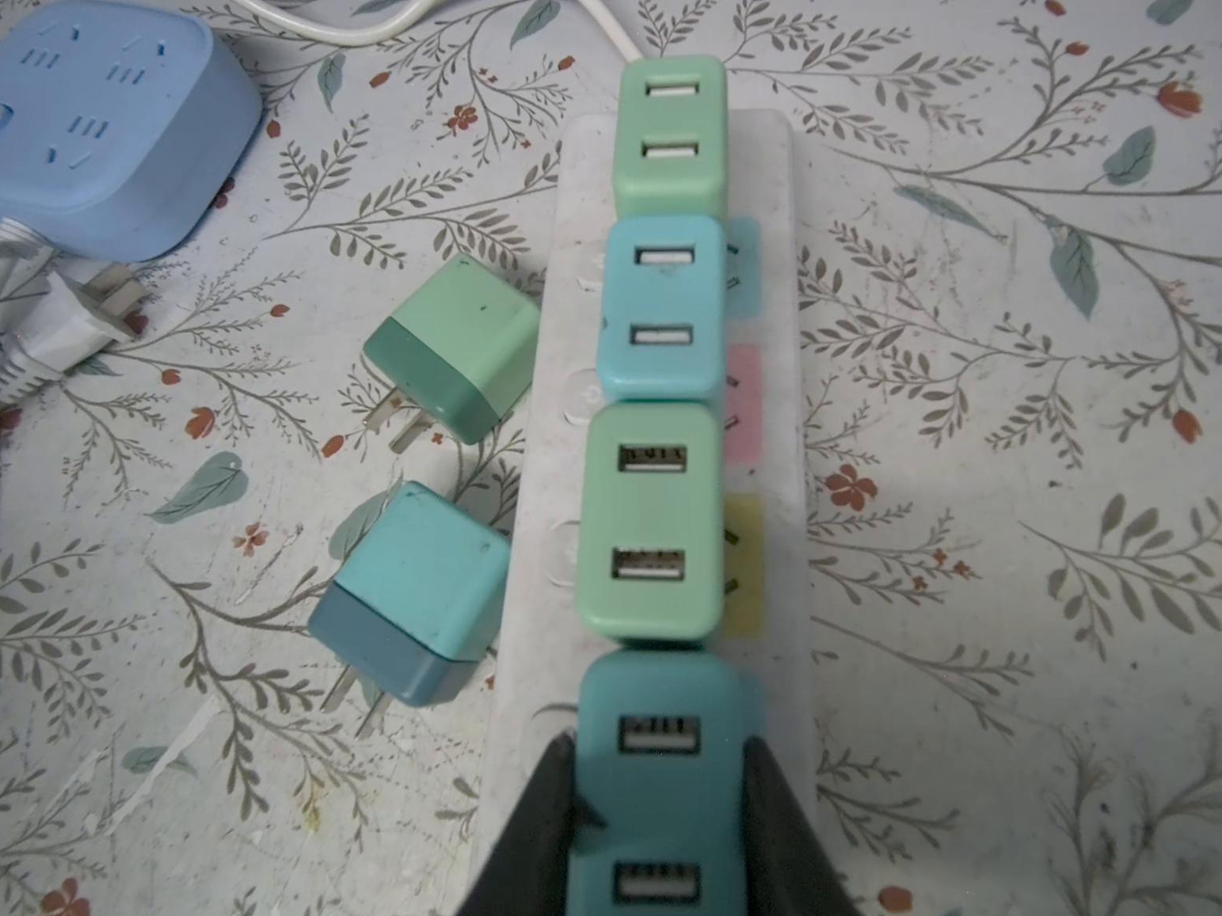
Prompt: In a pixel editor, which arrow, right or left, would you hold to drag a marker placed on the light blue plug @ column 661, row 309 over to the green adapter @ column 454, row 353?
A: left
B: right
Response: A

Prompt: If you index the photo as a matrix with rows counted from the top, does the light blue plug @ column 661, row 309 sit in a later row than the teal adapter @ column 413, row 591?
A: yes
B: no
Response: B

Prompt: Suppose a caption reads 'the teal adapter @ column 413, row 591 appears on the right side of the green plug @ column 652, row 526'. Is the caption in error?
A: no
B: yes
Response: B

Prompt: To make 'the teal plug @ column 661, row 823 is ___ the camera than the white power strip' true, which would you put in the blank, farther from or closer to?
A: closer to
B: farther from
Response: A

Prompt: If this photo were rotated a quarter turn clockwise, would the green plug @ column 652, row 526 end up above or below the teal adapter @ column 413, row 591?
A: above
B: below
Response: B

